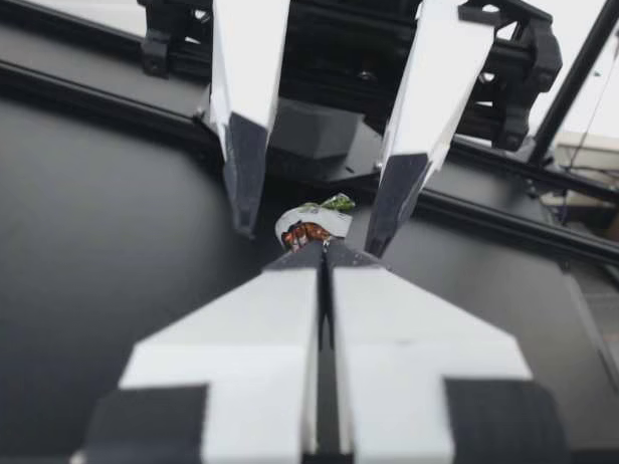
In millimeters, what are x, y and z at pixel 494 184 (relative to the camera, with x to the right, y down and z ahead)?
(222, -57, 761)

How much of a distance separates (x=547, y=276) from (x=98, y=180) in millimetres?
426

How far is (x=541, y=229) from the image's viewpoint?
66.5 centimetres

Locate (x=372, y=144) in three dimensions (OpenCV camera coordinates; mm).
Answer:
(68, -95, 690)

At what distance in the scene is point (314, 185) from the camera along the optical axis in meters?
0.618

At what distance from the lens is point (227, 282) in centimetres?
48.7

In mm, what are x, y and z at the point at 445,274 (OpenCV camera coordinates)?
(122, 39, 574)

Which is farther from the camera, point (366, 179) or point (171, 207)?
point (366, 179)

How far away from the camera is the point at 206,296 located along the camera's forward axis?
0.468 metres

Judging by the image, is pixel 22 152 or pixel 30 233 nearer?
pixel 30 233

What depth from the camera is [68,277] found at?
446mm

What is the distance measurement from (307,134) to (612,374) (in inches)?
13.51

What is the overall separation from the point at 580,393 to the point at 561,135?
481mm

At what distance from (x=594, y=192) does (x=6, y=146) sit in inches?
26.49

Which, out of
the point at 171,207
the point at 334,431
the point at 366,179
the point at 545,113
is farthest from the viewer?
the point at 545,113

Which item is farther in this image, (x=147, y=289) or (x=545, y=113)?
(x=545, y=113)

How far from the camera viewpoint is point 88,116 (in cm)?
62.9

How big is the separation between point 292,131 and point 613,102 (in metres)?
0.812

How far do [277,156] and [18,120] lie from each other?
0.237 meters

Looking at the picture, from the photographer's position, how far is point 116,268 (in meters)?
0.465

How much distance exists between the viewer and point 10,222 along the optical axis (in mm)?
475

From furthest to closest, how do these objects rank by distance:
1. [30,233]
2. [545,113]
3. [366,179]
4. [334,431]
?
[545,113]
[366,179]
[30,233]
[334,431]

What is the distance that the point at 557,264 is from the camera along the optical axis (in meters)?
0.646
